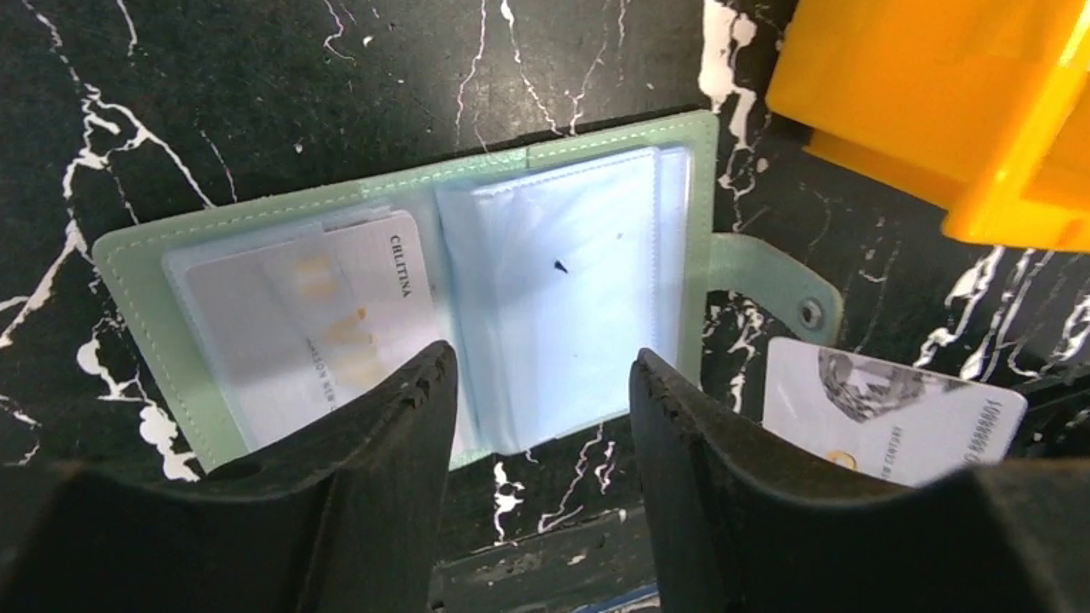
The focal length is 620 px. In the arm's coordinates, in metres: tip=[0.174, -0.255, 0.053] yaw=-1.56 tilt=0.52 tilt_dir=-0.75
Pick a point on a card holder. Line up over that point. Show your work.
Card holder: at (626, 174)
Going straight down, the gripper lands at: (504, 298)
Offset right in the image ≈ 0.034 m
Offset up in the image ≈ 0.032 m
Image right, in the arm's axes = (cos(yaw), sin(yaw)) = (cos(-1.56), sin(-1.56)) = (0.011, -1.000)
Image up, in the arm's axes = (-sin(yaw), cos(yaw)) = (1.000, 0.011)
Move = offset right × image right + offset up × image up = 0.034 × (0.011, -1.000) + 0.032 × (1.000, 0.011) = (0.032, -0.034) m
Target = tip + move = (0.174, -0.255) + (0.032, -0.034) = (0.206, -0.289) m
Length of the move = √(0.032² + (-0.034)²) = 0.047 m
Already lined up (within 0.02 m)? 0.047 ≥ 0.02, so no
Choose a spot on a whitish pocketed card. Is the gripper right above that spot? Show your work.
Whitish pocketed card: at (895, 421)
Going straight down, the gripper lands at: (504, 298)
Offset right in the image ≈ 0.078 m
Offset up in the image ≈ -0.015 m
Image right, in the arm's axes = (cos(yaw), sin(yaw)) = (cos(-1.56), sin(-1.56)) = (0.011, -1.000)
Image up, in the arm's axes = (-sin(yaw), cos(yaw)) = (1.000, 0.011)
Move = offset right × image right + offset up × image up = 0.078 × (0.011, -1.000) + (-0.015) × (1.000, 0.011) = (-0.014, -0.078) m
Target = tip + move = (0.174, -0.255) + (-0.014, -0.078) = (0.160, -0.333) m
Length of the move = √((-0.014)² + (-0.078)²) = 0.079 m
Lined up (within 0.02 m)? 0.079 ≥ 0.02, so no
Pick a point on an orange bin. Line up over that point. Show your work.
Orange bin: at (958, 81)
Going straight down, the gripper lands at: (504, 298)
Offset right in the image ≈ 0.082 m
Offset up in the image ≈ 0.063 m
Image right, in the arm's axes = (cos(yaw), sin(yaw)) = (cos(-1.56), sin(-1.56)) = (0.011, -1.000)
Image up, in the arm's axes = (-sin(yaw), cos(yaw)) = (1.000, 0.011)
Move = offset right × image right + offset up × image up = 0.082 × (0.011, -1.000) + 0.063 × (1.000, 0.011) = (0.064, -0.081) m
Target = tip + move = (0.174, -0.255) + (0.064, -0.081) = (0.238, -0.336) m
Length of the move = √(0.064² + (-0.081)²) = 0.103 m
Already lined up (within 0.02 m)? 0.103 ≥ 0.02, so no
